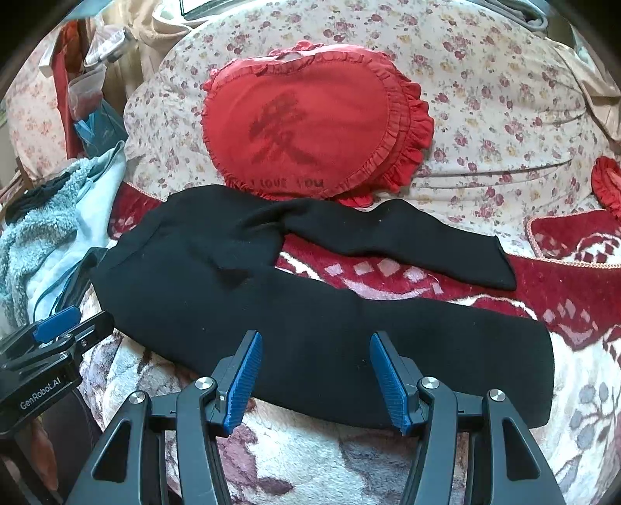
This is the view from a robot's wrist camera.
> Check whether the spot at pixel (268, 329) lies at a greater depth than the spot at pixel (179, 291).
no
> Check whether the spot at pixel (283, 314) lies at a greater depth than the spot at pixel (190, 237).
no
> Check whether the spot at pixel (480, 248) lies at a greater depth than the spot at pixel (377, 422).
yes
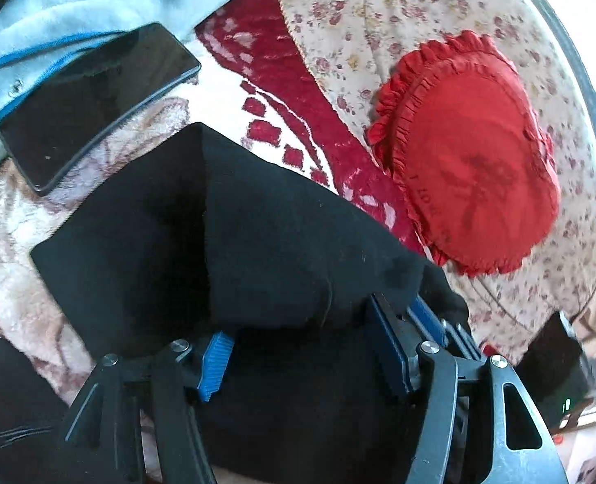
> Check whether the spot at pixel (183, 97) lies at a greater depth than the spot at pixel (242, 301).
yes
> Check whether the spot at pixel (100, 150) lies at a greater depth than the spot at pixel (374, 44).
no
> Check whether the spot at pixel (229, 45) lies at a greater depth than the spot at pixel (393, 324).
yes
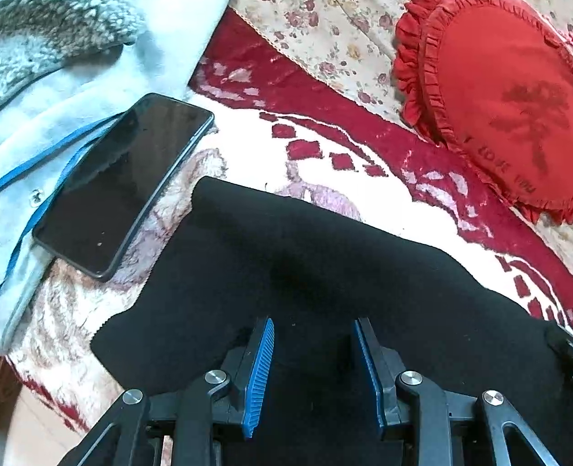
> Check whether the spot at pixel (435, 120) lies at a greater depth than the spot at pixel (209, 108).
yes
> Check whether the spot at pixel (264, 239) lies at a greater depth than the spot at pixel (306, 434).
yes
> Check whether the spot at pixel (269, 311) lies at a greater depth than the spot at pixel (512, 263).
no
